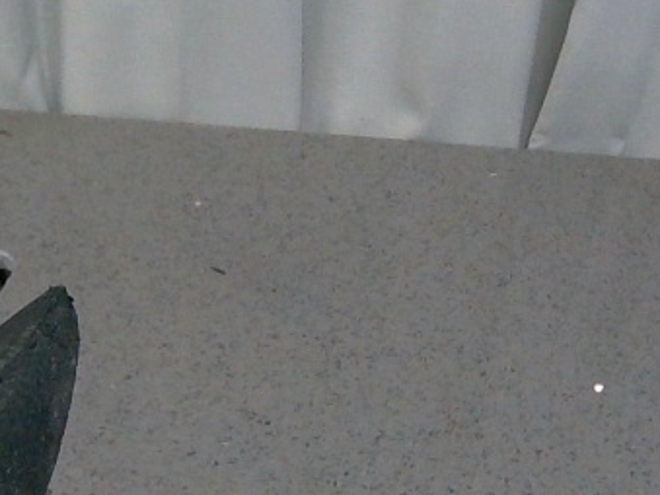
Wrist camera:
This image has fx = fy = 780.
please estimate depth for the surface at 528,34
In cm, please.
About 59.5cm.

the depth at the surface at 125,180 in cm?
About 59.7cm.

Of the surface at 185,271 and the surface at 238,49, is the latter farther from the camera?
Yes.

I want to know how far the surface at 246,147 is from the camera. In cm, please.
About 64.3cm.

Find the distance between the surface at 423,18 and the camera. In cm, please.
About 60.0cm.

Please tell me the depth of the surface at 569,152 as seen from the camera. In cm, please.
About 66.9cm.

